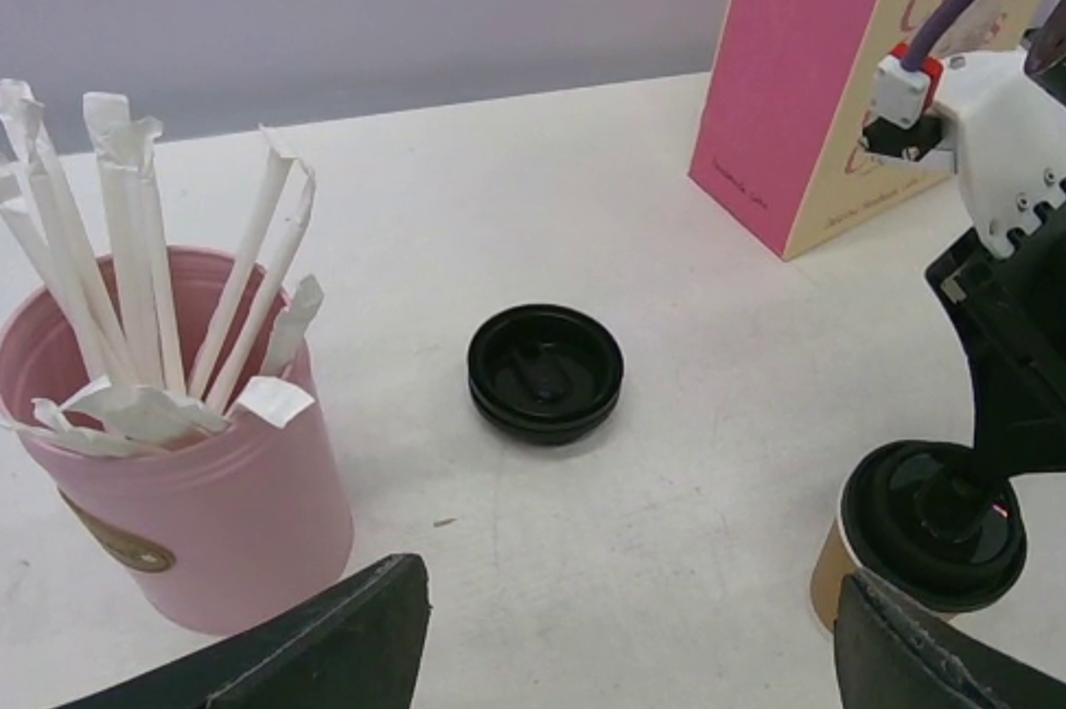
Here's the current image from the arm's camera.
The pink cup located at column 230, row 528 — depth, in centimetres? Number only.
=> 34.1
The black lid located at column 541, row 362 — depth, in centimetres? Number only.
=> 51.2
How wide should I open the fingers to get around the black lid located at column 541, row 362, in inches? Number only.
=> 3.4
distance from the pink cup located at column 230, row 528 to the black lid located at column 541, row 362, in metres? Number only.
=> 0.219
